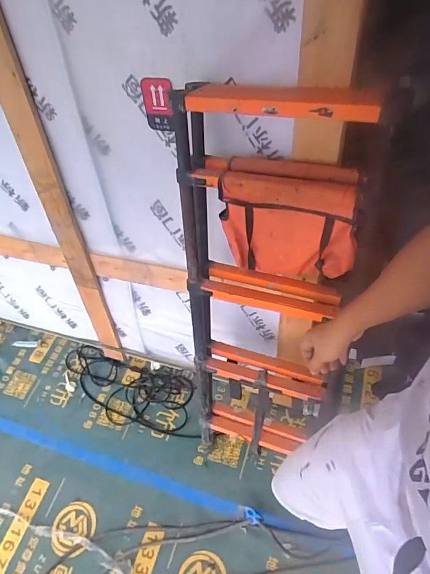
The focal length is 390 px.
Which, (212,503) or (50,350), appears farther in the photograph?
(50,350)

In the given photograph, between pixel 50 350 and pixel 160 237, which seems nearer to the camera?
pixel 160 237

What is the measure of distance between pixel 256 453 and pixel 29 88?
4.266 ft

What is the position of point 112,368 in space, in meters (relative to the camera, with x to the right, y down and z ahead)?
(-0.441, 0.350, 1.684)

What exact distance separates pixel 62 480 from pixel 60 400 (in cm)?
31.7

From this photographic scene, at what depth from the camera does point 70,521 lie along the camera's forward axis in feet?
4.447

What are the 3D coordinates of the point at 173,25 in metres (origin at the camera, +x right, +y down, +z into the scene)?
(-0.082, -0.515, 0.770)

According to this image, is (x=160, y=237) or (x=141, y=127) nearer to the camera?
(x=141, y=127)

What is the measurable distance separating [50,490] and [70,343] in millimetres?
586

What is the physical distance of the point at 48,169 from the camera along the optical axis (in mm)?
1093

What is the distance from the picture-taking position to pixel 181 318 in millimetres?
1390

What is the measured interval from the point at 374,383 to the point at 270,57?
3.985 ft

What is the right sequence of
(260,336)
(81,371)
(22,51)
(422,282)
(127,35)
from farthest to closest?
(81,371), (260,336), (22,51), (127,35), (422,282)

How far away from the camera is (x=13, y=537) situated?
4.419 feet

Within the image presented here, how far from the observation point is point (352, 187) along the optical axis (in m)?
0.728

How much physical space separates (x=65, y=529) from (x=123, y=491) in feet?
0.724

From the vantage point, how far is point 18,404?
163.1cm

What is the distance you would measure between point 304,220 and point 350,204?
0.105 m

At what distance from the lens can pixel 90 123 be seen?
3.221 ft

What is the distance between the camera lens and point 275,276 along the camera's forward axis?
0.993 meters

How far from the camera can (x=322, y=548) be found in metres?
1.213

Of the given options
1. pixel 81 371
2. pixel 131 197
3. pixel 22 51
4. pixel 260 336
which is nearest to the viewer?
pixel 22 51

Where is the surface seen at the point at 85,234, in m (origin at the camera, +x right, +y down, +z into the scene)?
(-0.413, -0.166, 1.245)
